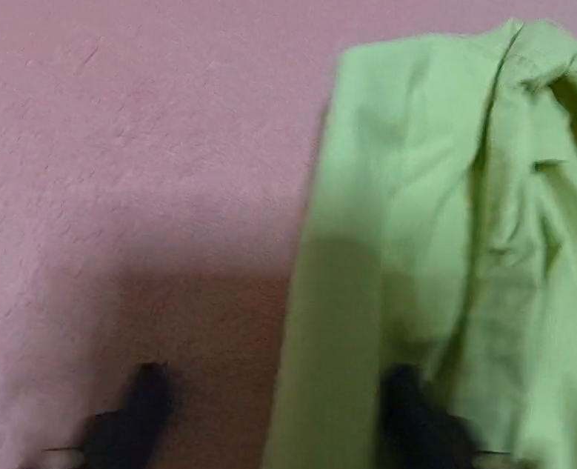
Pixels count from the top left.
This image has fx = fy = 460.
**How far is the spot at x=312, y=226 from where the picture was taken? (Unit: millimetres) Digits only.**
121

**Work out how far the spot at x=318, y=310 is from the camera's viewpoint. (Unit: millimetres) Digits only.**
109

**Estimate the camera's range to the spot at x=427, y=267. (Unit: millimetres) Digits only.**
122

**How far is the pink bed sheet at x=50, y=52 from me, looking through this camera? (Unit: millimetres) Digits only.**
139

**Determine whether the light green jacket at x=518, y=275 is positioned at a distance of less than 90 mm from the camera. Write 1 for yes and 0 for no.**
0

**What depth would a depth sensor at the camera report for the spot at x=226, y=381? (Unit: millimetres) Digits only.**
110

**Need depth of the spot at x=223, y=126 from the camera. (Unit: millimetres) Digits only.**
135

